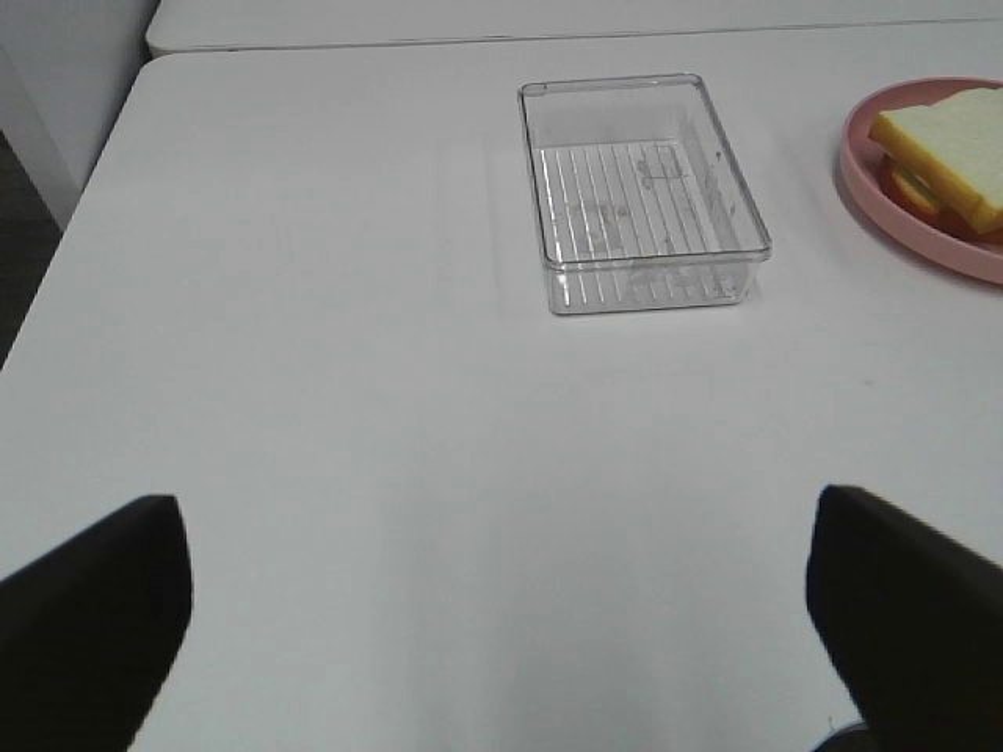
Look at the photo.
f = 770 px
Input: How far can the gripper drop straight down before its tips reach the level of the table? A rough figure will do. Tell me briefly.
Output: The tips are 24 cm up.
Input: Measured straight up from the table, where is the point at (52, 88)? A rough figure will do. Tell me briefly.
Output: Its height is 6 cm.
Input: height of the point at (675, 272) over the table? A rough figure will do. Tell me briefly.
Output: Its height is 3 cm.
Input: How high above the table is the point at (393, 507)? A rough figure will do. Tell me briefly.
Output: Its height is 0 cm.
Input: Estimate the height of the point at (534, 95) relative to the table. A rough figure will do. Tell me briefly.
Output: It's 4 cm up.
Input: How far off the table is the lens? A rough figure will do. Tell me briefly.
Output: The camera is at 36 cm.
